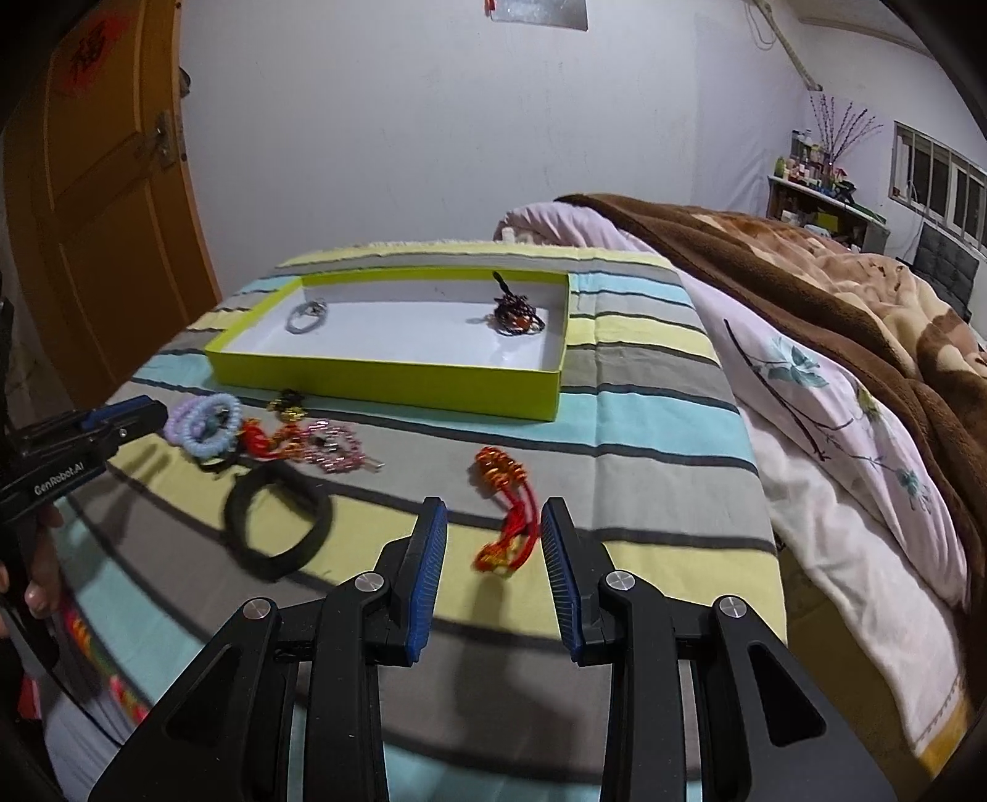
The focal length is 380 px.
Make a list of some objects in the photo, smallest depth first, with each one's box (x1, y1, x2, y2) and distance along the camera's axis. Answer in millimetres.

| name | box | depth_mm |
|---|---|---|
| red beaded bracelet | [474, 447, 540, 576] | 160 |
| black ring | [223, 460, 333, 582] | 163 |
| light blue beaded bracelet | [180, 394, 242, 460] | 202 |
| pink beaded bracelet | [301, 420, 384, 473] | 203 |
| red beaded bracelet | [240, 418, 304, 459] | 210 |
| yellow-green box | [205, 267, 569, 421] | 290 |
| silver bracelet | [285, 300, 328, 334] | 344 |

